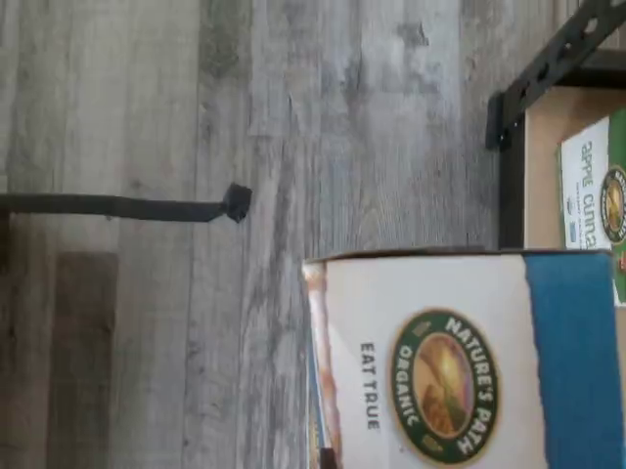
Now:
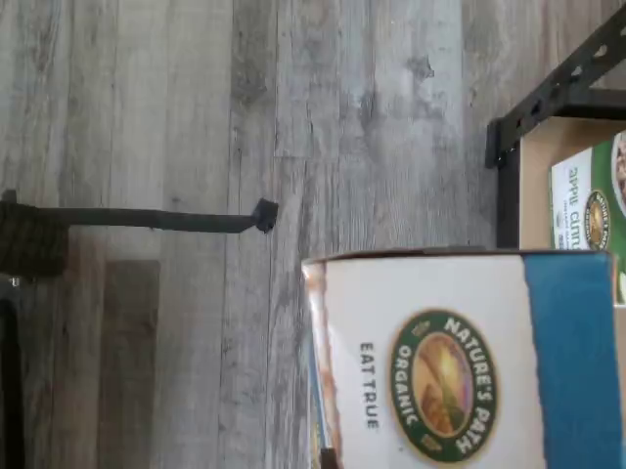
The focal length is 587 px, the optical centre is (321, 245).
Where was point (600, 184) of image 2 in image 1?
[618, 159]
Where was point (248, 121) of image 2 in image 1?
[219, 96]
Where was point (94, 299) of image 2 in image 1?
[44, 297]
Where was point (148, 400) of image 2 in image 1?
[103, 410]
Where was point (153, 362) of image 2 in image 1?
[109, 368]
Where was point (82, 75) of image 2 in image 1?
[33, 46]
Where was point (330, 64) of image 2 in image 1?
[311, 32]
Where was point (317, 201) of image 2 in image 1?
[296, 186]
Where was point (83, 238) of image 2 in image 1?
[33, 228]
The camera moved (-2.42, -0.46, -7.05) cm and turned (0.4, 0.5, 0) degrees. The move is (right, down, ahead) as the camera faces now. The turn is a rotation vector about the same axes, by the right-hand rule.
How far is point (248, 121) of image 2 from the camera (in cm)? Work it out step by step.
In image 1: (219, 96)
Lens distortion: small
Corrected for the turn = (219, 96) rotated by (-0.4, -0.5, 0) degrees = (214, 100)
Shift in x = 214 - 248 = -34 px
Pixels from centre = 214 - 321 = -107 px
Depth = (focal length * move right - pixels from centre * move ahead) / shift = (587 * (-2.42) - (-107) * (-7.05)) / (-34) = (-1420.54 - 754.35) / (-34) = -2174.89 / (-34) = 64.0 cm
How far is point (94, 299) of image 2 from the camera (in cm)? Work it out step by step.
In image 1: (44, 297)
Lens distortion: small
Corrected for the turn = (44, 297) rotated by (-0.4, -0.5, 0) degrees = (38, 301)
Shift in x = 38 - 94 = -56 px
Pixels from centre = 38 - 321 = -283 px
Depth = (focal length * move right - pixels from centre * move ahead) / shift = (587 * (-2.42) - (-283) * (-7.05)) / (-56) = (-1420.54 - 1995.15) / (-56) = -3415.69 / (-56) = 61.0 cm
